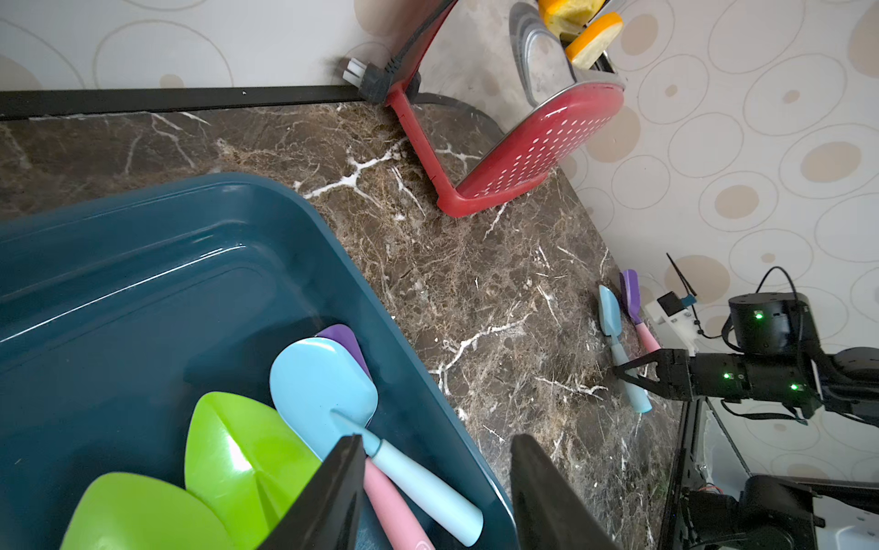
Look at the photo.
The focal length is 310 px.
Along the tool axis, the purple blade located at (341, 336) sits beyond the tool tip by 14.4 cm.
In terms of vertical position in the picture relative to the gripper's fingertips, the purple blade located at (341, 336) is further up.
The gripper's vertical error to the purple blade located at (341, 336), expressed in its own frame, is 7.0 cm down.
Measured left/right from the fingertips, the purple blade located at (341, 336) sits 7.8 cm to the left.
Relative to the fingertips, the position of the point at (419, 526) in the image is lower.
